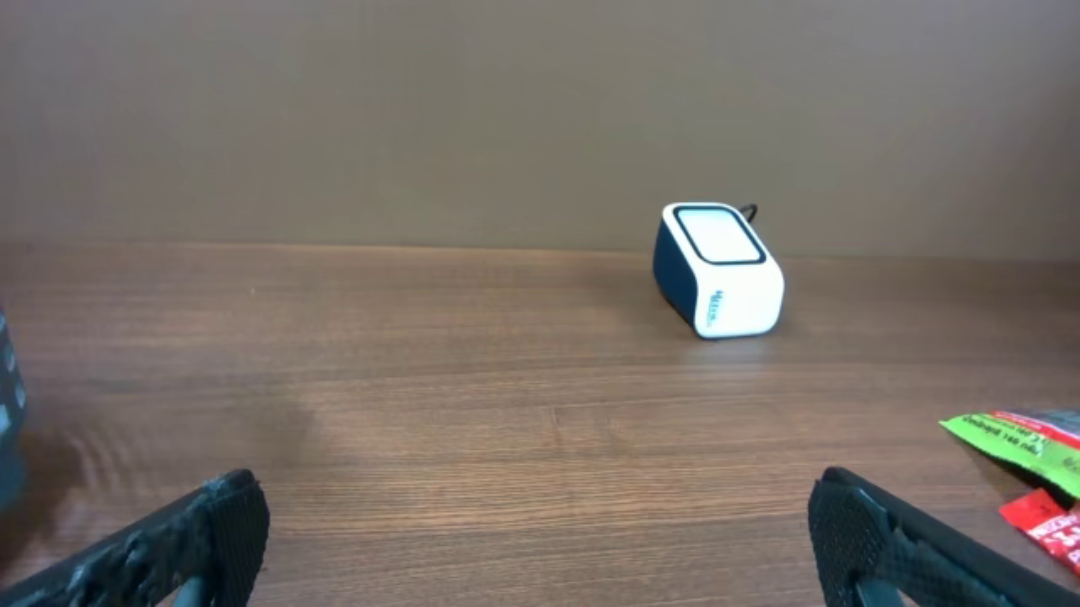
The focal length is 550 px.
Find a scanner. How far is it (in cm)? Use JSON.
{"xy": [719, 268], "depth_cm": 47.6}
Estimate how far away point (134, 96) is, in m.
0.501
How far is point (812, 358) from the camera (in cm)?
48.2
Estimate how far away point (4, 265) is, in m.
0.495
